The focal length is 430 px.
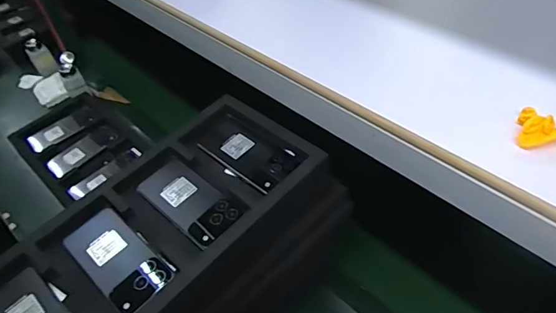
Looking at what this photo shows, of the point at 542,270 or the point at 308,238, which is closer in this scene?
the point at 308,238

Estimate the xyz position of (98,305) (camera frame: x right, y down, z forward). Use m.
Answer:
(-0.212, 0.176, 0.516)

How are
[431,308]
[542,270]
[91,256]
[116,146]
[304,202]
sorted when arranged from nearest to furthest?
[91,256] → [304,202] → [542,270] → [431,308] → [116,146]

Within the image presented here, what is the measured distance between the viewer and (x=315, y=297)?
2.763 ft

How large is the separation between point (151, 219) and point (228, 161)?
136 mm

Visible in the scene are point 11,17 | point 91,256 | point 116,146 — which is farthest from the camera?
point 11,17

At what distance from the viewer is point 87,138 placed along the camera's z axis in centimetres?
106.3

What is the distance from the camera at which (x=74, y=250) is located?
0.553m

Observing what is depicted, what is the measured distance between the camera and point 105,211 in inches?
23.60

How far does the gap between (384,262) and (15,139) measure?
0.893 metres

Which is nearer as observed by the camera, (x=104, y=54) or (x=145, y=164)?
(x=145, y=164)

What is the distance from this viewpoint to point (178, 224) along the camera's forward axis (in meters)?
0.574

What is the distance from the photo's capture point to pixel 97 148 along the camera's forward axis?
106.8 centimetres

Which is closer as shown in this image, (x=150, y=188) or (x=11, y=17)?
(x=150, y=188)

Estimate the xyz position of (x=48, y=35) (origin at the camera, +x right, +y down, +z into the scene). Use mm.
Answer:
(-657, -347, 1257)

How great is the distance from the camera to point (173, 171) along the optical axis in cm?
63.3

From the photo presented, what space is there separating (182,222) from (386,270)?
0.487 meters

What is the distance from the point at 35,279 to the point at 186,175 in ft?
0.741

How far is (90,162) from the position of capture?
1.000 metres

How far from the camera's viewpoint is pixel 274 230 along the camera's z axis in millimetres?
590

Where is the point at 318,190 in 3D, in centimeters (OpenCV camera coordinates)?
(5.9, 4.9, 62.3)

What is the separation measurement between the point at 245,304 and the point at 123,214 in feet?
0.704

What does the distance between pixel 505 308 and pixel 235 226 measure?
1.918 feet
